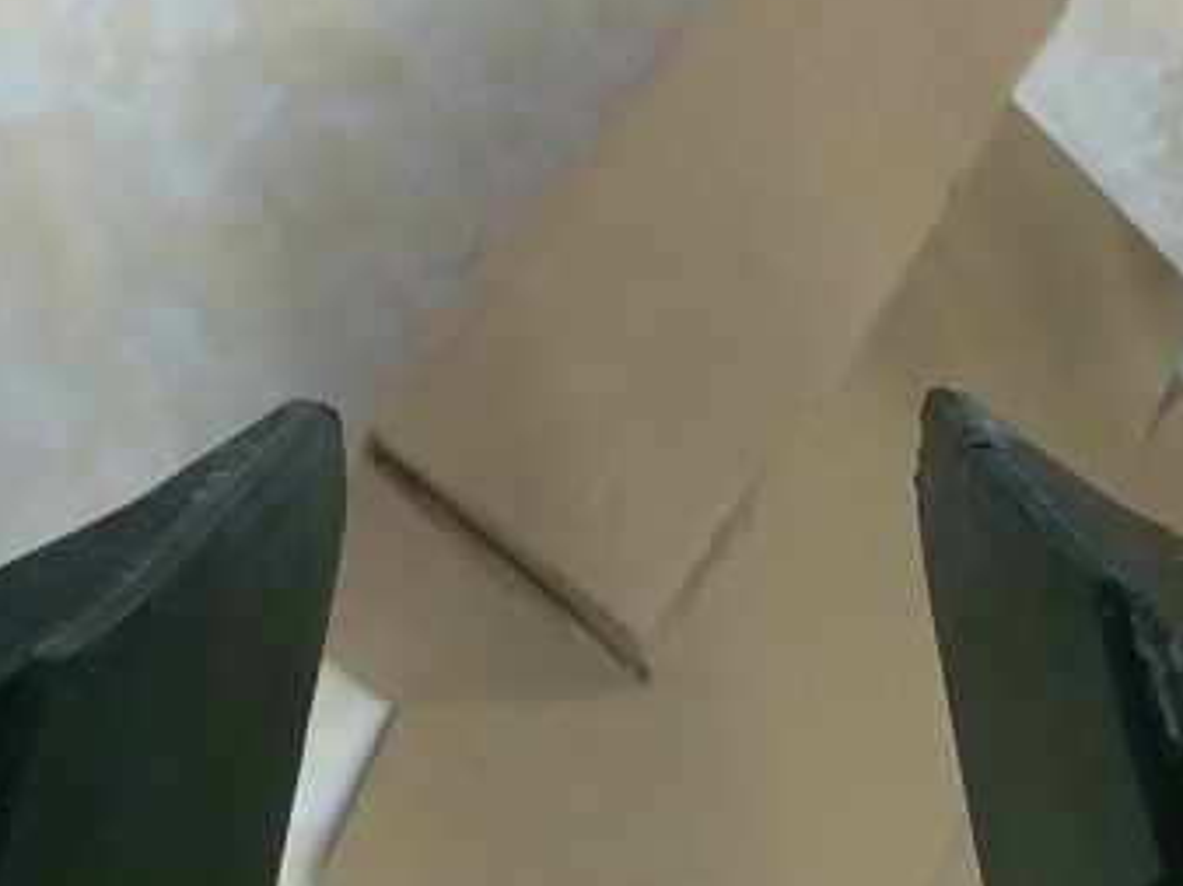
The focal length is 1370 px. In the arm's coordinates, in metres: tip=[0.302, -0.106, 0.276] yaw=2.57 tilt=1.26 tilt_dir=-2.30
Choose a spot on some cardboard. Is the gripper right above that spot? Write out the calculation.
Cardboard: pixel (565, 464)
Going straight down, the gripper lands at: (411, 536)
Error right in the image ≈ 0.022 m
Error up in the image ≈ 0.012 m
Image right, in the arm's axes = (cos(yaw), sin(yaw)) = (cos(2.57), sin(2.57)) = (-0.841, 0.541)
Image up, in the arm's axes = (-sin(yaw), cos(yaw)) = (-0.541, -0.841)
Move = error right × image right + error up × image up = 0.022 × (-0.841, 0.541) + 0.012 × (-0.541, -0.841) = (-0.025, 0.002) m
Target = tip + move = (0.302, -0.106) + (-0.025, 0.002) = (0.277, -0.104) m
Distance to move = √((-0.025)² + 0.002²) = 0.025 m
Lined up (within 0.02 m)? 0.025 ≥ 0.02, so no
